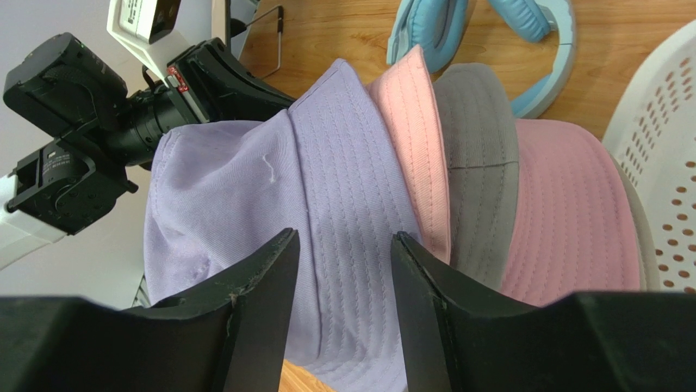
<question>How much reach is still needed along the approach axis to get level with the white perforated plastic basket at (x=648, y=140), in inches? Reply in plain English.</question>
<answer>In the gripper's forward direction, the gap from the tips to the white perforated plastic basket at (x=648, y=140) measures 4.2 in.</answer>
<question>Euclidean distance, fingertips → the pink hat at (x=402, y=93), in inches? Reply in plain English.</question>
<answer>The distance separating the pink hat at (x=402, y=93) from the fingertips is 2.8 in.</answer>
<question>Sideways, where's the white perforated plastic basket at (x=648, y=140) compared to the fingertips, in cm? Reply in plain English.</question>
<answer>The lateral move that lines the hand up with the white perforated plastic basket at (x=648, y=140) is 22.0 cm right.</answer>
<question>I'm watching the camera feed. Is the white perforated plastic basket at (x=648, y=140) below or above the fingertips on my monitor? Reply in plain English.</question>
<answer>In the photo, the white perforated plastic basket at (x=648, y=140) is above the fingertips.</answer>
